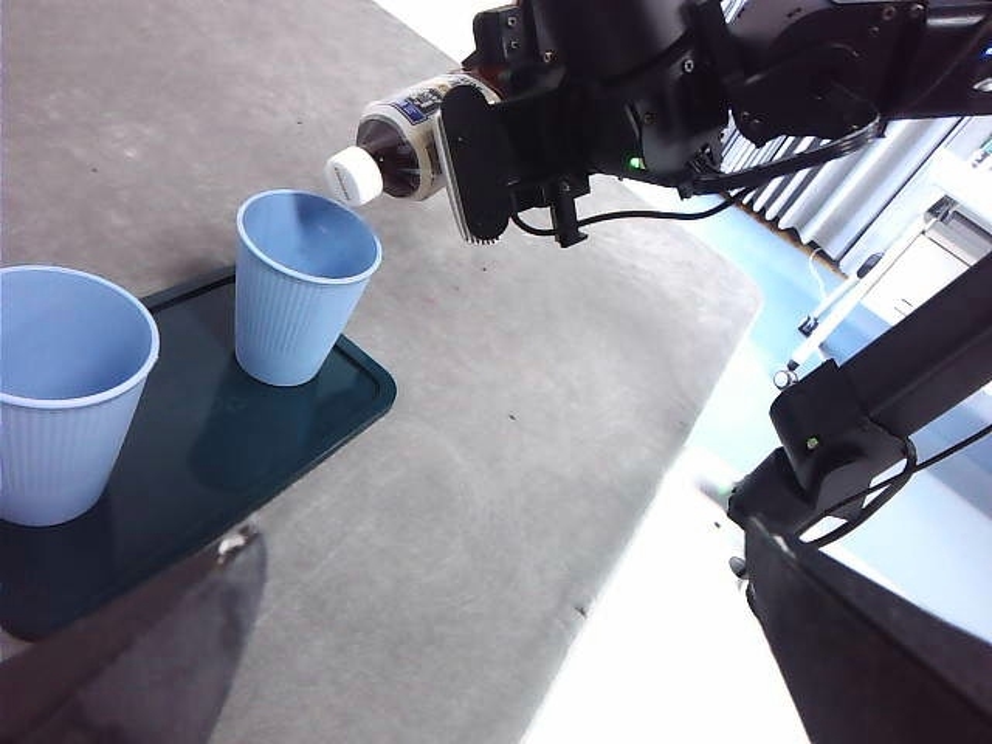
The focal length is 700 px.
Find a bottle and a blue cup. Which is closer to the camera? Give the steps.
Bottle: pixel (391, 158), depth ~ 42.4 cm
Blue cup: pixel (307, 254), depth ~ 46.9 cm
Comparison: 42.4 < 46.9
Closer to the camera: bottle
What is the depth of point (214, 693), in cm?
10.6
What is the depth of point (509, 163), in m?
0.37
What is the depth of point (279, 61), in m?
0.79
